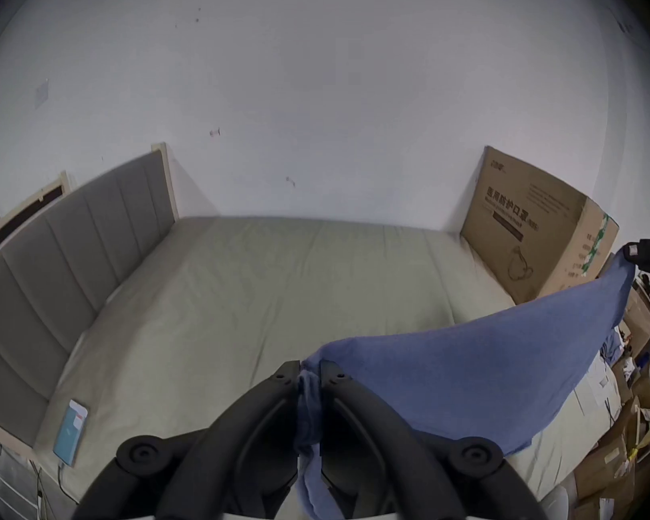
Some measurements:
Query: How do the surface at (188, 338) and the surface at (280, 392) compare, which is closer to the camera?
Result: the surface at (280, 392)
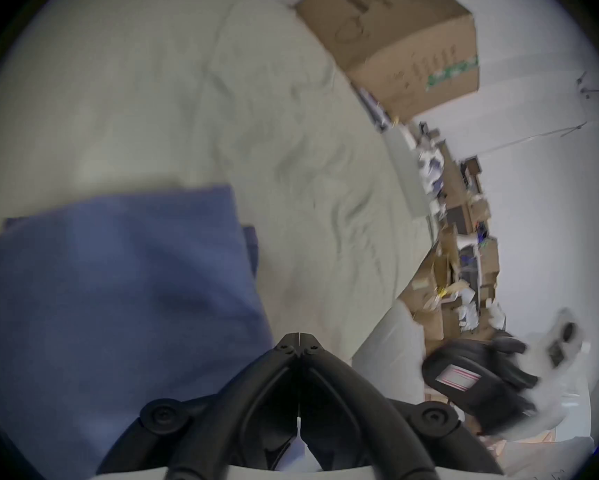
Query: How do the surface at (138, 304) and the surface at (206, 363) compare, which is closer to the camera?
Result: the surface at (138, 304)
